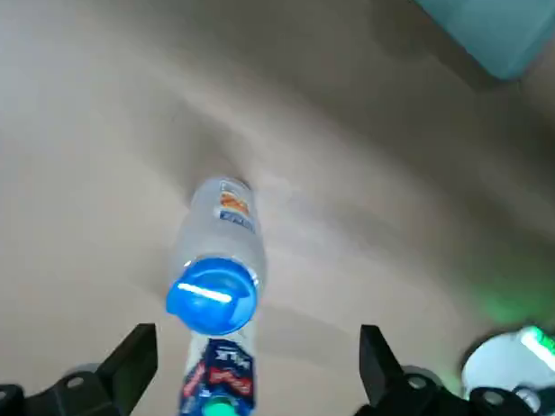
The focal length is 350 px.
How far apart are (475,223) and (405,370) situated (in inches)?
20.83

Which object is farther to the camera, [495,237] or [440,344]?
[440,344]

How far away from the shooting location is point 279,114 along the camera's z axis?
0.468 meters

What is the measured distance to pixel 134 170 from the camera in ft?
1.536

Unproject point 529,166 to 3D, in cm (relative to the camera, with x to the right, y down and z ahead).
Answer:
(39.0, -6.5, 53.6)

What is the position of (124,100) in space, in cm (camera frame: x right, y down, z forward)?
(-19.2, -13.5, 44.0)

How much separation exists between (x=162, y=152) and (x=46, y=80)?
0.512ft

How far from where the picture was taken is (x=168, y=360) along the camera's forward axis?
22.47 inches

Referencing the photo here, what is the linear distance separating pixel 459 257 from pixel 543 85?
0.278 m

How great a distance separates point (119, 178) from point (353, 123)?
0.326m

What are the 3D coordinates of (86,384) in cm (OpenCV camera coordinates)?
(-5.2, 4.8, 9.4)

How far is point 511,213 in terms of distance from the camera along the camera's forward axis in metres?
0.559

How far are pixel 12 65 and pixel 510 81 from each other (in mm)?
645

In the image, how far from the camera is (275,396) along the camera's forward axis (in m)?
0.621

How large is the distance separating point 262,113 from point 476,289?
1.544ft

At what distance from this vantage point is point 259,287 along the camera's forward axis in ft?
0.933

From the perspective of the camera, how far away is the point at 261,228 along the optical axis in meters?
0.516

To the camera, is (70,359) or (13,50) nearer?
(13,50)

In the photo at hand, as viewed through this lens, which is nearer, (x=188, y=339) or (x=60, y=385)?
(x=60, y=385)

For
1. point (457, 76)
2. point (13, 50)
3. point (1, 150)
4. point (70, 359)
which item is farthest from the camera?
point (70, 359)

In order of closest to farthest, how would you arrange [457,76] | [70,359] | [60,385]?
1. [60,385]
2. [457,76]
3. [70,359]

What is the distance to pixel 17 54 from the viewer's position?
412mm

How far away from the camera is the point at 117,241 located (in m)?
0.496
